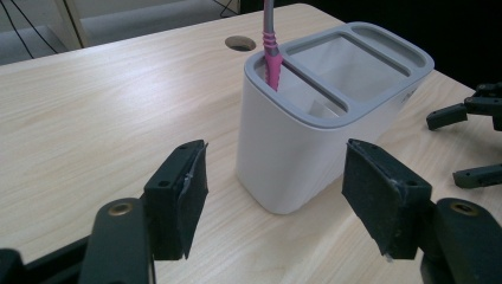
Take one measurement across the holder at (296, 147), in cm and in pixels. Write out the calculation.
Physical size ≈ 17.7 cm
Edges: (237, 173), (382, 29)
Size in pixels = √((382 − 237)² + (173 − 29)²) = 204 px
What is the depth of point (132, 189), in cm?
21.4
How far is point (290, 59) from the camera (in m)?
0.170
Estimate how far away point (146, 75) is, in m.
0.318
